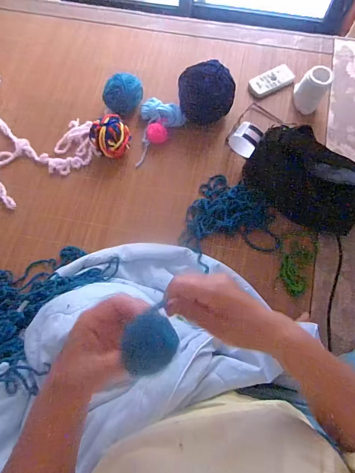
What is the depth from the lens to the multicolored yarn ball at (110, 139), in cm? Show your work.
Opposite edges: (111, 113), (111, 158)
Actual span parallel to the image plane ≈ 11.0 cm
Span in the image = 158 - 113 = 45 px
Focal length ≈ 310 px
Distance = focal length · actual span / span in the image = 310 · 11.0 / 45 = 75.8 cm
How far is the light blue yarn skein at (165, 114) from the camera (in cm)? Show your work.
Opposite edges: (140, 106), (185, 121)
Actual span parallel to the image plane ≈ 12.2 cm
Span in the image = √((185 - 140)² + (121 - 106)²) = 47 px
Distance = focal length · actual span / span in the image = 310 · 12.2 / 47 = 80.5 cm
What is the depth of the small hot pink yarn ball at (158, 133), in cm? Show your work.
Opposite edges: (157, 122), (157, 144)
Actual span parallel to the image plane ≈ 5.7 cm
Span in the image = 144 - 122 = 22 px
Distance = focal length · actual span / span in the image = 310 · 5.7 / 22 = 80.3 cm
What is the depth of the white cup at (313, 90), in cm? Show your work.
Opposite edges: (326, 66), (298, 112)
Actual span parallel to the image plane ≈ 13.3 cm
Span in the image = √((326 - 298)² + (112 - 66)²) = 54 px
Distance = focal length · actual span / span in the image = 310 · 13.3 / 54 = 76.4 cm
